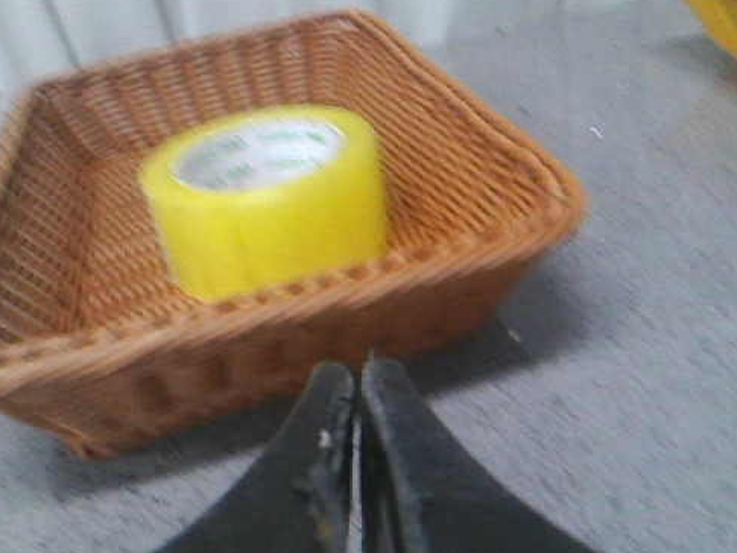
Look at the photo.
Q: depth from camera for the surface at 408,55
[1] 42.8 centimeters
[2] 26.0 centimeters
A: 1
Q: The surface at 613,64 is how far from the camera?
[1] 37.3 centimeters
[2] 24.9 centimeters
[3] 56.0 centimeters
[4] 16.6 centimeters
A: 3
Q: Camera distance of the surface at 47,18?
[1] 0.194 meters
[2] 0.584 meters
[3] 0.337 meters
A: 2
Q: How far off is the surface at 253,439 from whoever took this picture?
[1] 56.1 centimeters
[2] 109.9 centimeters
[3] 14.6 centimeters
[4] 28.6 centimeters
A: 4
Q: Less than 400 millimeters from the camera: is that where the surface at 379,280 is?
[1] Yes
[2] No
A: 1
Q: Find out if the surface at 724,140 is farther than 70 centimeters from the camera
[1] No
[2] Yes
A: 1
